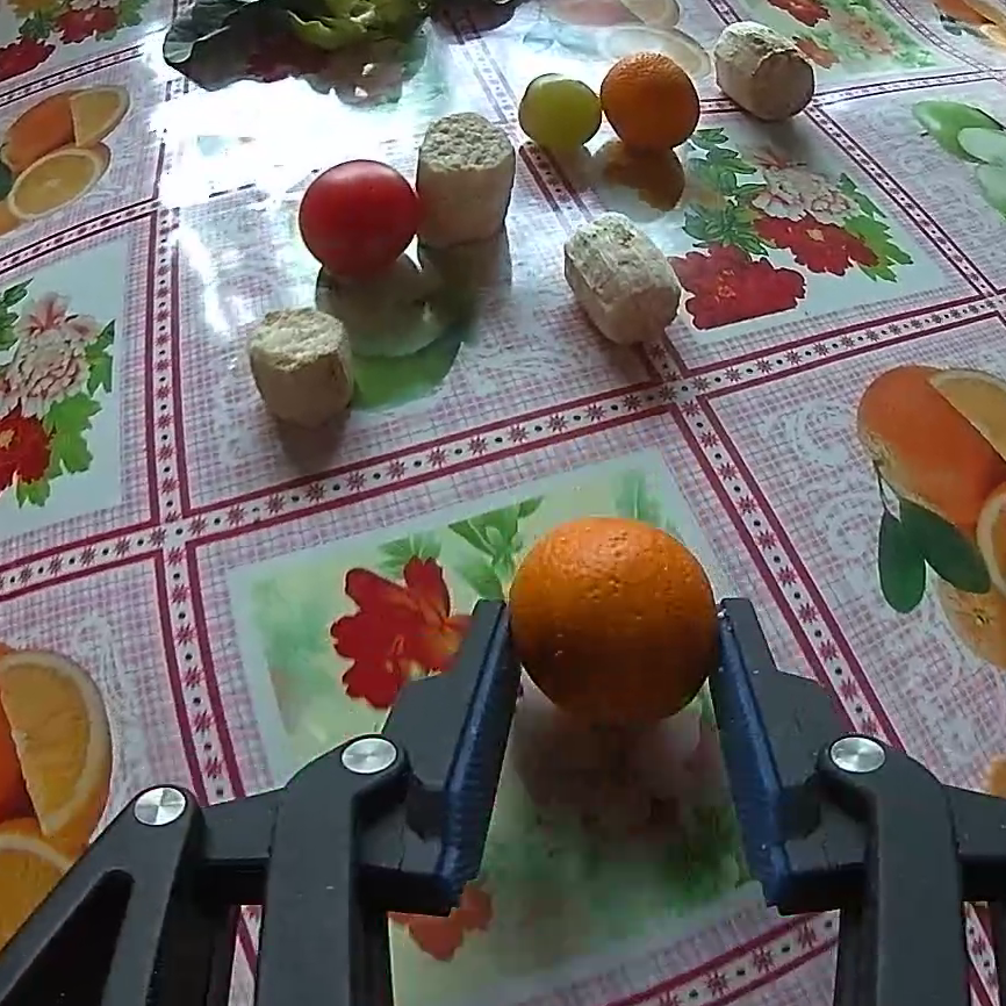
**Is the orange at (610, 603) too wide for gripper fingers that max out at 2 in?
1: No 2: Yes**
1

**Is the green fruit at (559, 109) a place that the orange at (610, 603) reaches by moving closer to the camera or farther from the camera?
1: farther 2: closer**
1

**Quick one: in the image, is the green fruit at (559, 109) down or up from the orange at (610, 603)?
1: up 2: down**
1

